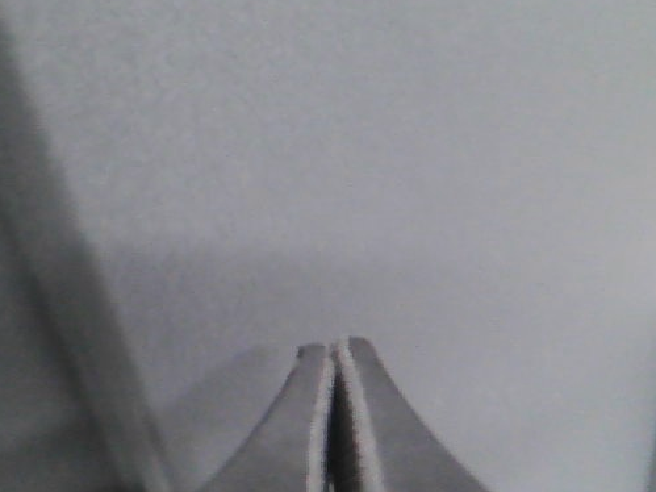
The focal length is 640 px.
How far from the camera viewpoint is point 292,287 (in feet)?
0.48

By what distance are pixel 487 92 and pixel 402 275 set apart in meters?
0.06

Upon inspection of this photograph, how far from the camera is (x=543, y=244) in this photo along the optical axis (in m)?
0.22

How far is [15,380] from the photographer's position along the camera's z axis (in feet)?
0.40

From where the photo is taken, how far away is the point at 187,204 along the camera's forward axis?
4.86 inches

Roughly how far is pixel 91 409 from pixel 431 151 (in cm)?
10.0

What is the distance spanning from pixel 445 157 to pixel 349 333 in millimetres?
53

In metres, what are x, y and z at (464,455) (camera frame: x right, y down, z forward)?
(0.046, 0.070, 0.222)

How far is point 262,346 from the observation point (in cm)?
14.5

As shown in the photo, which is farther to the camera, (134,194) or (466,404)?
(466,404)

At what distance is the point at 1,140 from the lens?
0.10m

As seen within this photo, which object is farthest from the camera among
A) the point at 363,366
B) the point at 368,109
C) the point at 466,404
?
the point at 466,404

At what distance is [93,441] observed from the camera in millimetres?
135

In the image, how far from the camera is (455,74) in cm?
16.5

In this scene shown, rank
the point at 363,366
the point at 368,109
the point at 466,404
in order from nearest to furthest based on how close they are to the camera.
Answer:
the point at 363,366 < the point at 368,109 < the point at 466,404

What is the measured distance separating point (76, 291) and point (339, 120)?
0.07 meters

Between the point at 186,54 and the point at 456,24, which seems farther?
the point at 456,24

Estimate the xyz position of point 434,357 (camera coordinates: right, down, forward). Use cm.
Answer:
(3.2, 3.3, 19.3)

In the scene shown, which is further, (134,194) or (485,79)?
(485,79)

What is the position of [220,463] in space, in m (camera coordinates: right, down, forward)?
(-0.024, 0.049, 0.151)

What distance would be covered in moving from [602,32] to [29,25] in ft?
0.58

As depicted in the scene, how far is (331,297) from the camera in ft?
0.51

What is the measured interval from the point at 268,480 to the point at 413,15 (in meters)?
0.11
